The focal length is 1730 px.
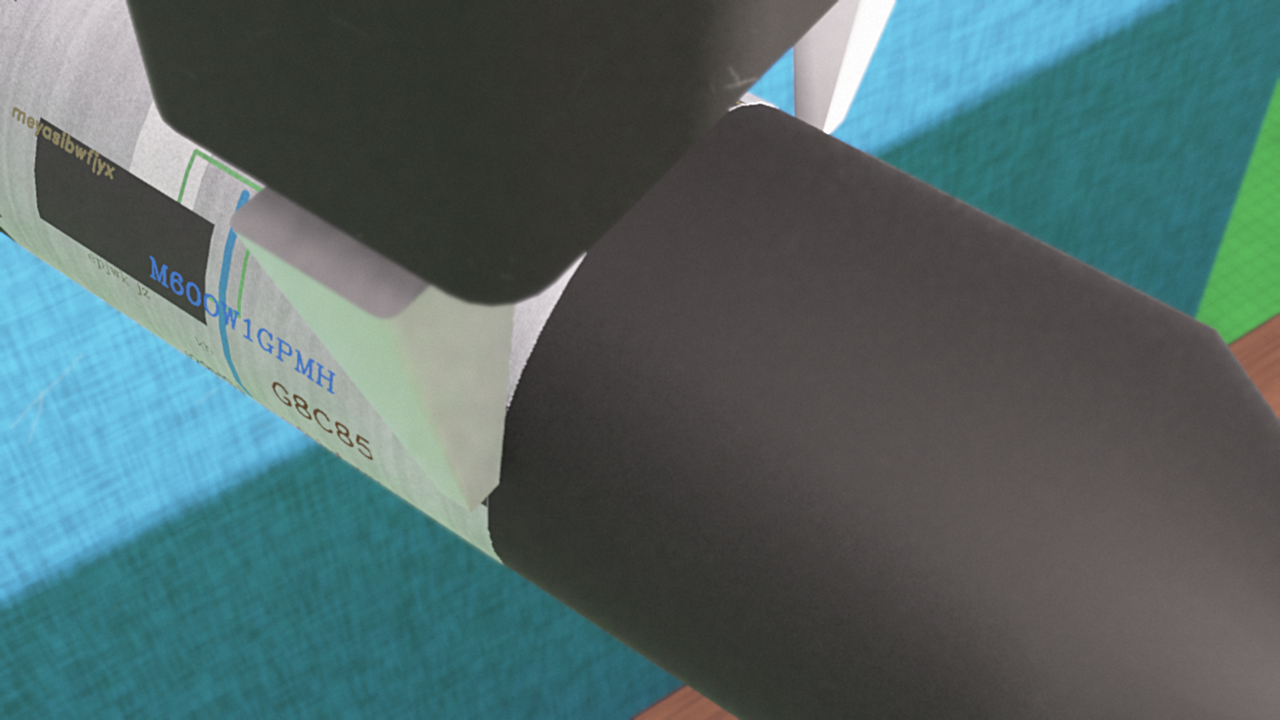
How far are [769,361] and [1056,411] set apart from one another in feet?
0.127

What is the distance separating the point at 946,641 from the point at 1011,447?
0.027 m

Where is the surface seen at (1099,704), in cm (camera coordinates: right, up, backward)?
(6.0, -4.5, -22.4)

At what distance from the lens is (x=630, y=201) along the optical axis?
0.183 meters

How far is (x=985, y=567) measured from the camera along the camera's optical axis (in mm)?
223

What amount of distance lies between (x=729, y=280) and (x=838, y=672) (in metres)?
0.056

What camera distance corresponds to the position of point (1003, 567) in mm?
222

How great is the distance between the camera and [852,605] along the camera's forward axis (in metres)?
0.231

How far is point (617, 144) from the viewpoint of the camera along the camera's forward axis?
0.569 ft

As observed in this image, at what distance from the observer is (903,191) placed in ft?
0.847

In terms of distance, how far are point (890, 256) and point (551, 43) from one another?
102 millimetres

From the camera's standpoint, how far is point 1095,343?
0.772 ft

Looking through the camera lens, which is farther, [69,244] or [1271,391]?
[1271,391]

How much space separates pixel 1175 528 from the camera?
22.4 cm

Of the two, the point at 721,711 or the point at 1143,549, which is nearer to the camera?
the point at 1143,549

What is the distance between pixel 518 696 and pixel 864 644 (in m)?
0.940

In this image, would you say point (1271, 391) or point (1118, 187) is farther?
point (1118, 187)

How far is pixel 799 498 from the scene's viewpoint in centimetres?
23.3

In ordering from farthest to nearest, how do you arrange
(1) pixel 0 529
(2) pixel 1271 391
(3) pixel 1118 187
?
1. (3) pixel 1118 187
2. (1) pixel 0 529
3. (2) pixel 1271 391

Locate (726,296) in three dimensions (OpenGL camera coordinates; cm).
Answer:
(1.2, 0.9, -24.2)

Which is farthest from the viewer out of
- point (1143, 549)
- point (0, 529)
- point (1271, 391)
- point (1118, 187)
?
point (1118, 187)

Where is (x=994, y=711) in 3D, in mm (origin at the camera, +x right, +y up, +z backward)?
(46, -46, -226)

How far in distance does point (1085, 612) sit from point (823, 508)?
36 mm
